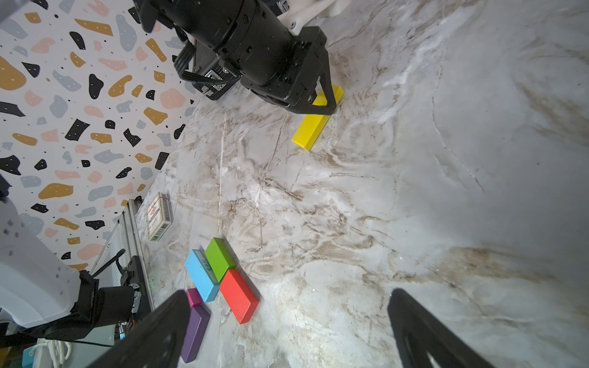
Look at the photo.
Is point column 333, row 229 at a shallower depth than point column 331, row 124? Reply YES or NO. Answer: YES
How far away does point column 264, row 340 sit from the point where this was shot? [centimetres] Digits only. Answer: 24.5
How far is point column 246, row 142 from where the picture was taken? [centimetres] Digits only. Answer: 37.4
When you look at this picture and think about how far things are from the camera, which would you say is nearer, point column 149, row 113 or point column 86, row 308? Answer: point column 86, row 308
